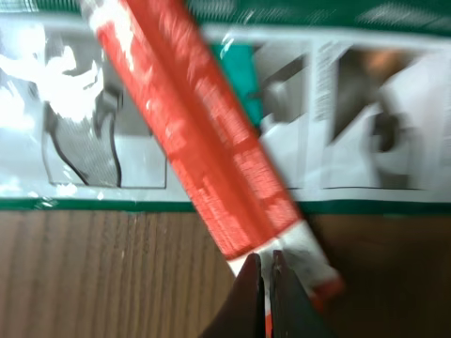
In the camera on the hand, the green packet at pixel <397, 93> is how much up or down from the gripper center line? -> 5.1 centimetres up.
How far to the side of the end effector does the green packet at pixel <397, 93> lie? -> 4.8 centimetres to the right.
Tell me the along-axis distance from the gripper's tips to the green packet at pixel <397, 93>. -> Around 3.7 centimetres.
